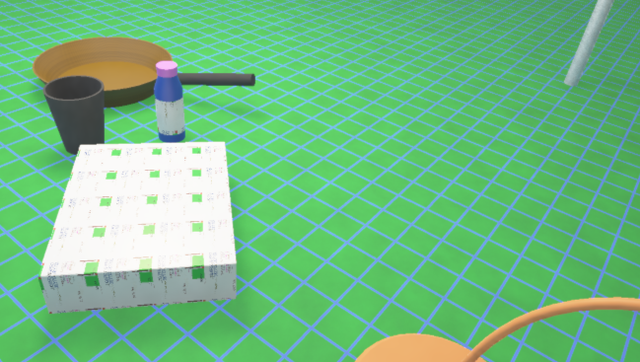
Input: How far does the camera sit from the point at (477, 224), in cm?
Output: 71.0 cm
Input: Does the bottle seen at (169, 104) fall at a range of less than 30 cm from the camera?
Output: no
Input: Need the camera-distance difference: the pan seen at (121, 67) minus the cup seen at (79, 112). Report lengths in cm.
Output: 29.0 cm
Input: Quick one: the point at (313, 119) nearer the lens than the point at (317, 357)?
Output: no
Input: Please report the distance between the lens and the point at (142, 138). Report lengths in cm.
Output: 79.6 cm
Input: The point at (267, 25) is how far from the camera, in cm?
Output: 126.7 cm
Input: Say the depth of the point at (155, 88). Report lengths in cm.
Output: 74.8 cm
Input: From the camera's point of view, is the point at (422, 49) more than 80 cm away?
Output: yes
